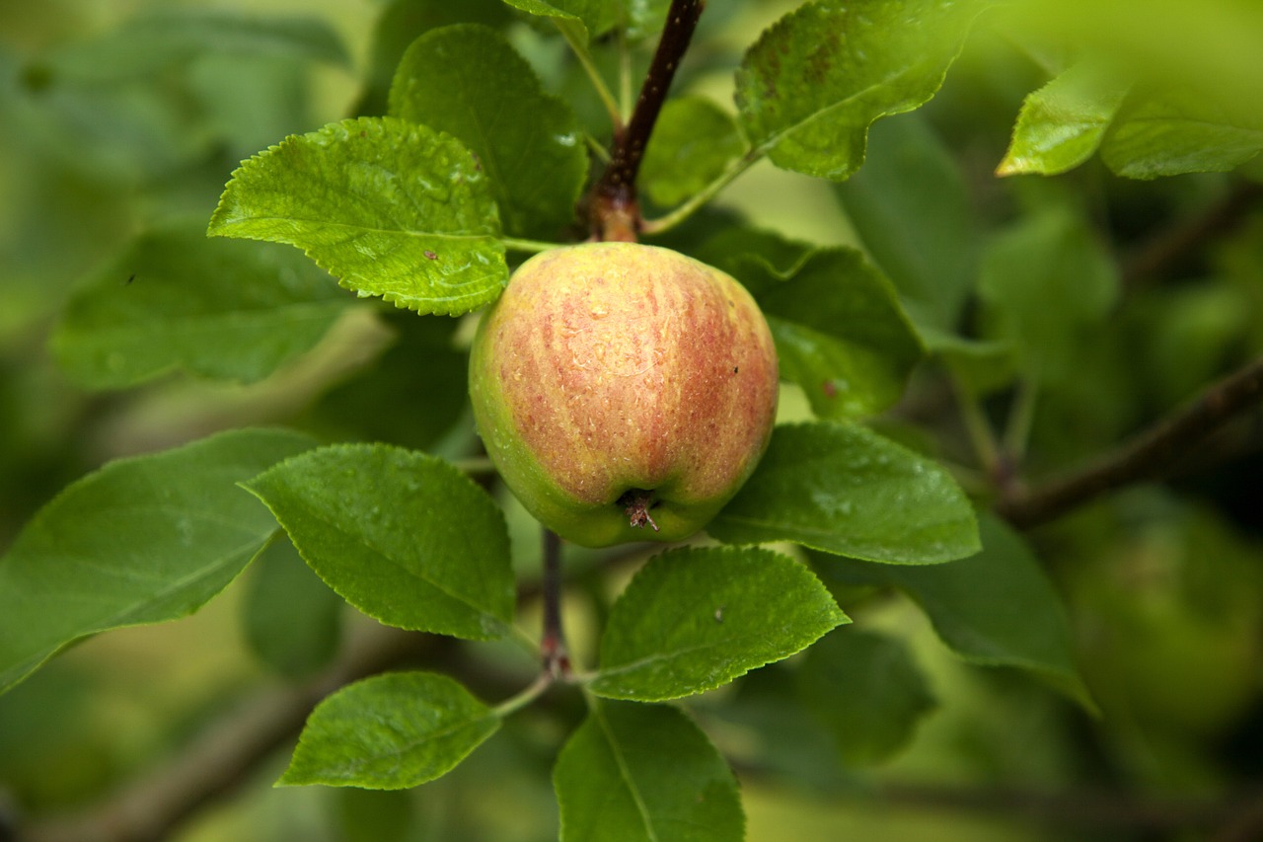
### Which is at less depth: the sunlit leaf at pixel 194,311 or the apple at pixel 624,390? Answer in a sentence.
The sunlit leaf at pixel 194,311 and the apple at pixel 624,390 differ in depth, and the closer of them is the apple.

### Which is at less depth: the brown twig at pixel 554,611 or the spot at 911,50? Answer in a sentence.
The brown twig at pixel 554,611 and the spot at 911,50 differ in depth, and the closer of them is the spot at 911,50.

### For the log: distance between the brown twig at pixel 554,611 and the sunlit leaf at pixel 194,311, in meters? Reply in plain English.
Straight-line distance, the brown twig at pixel 554,611 to the sunlit leaf at pixel 194,311: 0.129 meters.

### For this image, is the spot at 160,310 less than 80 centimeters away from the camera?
Yes.

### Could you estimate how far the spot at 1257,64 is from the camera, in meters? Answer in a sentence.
Seen from the camera, the spot at 1257,64 lies at a depth of 0.253 meters.

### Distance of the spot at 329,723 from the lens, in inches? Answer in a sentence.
The camera is separated from the spot at 329,723 by 14.8 inches.

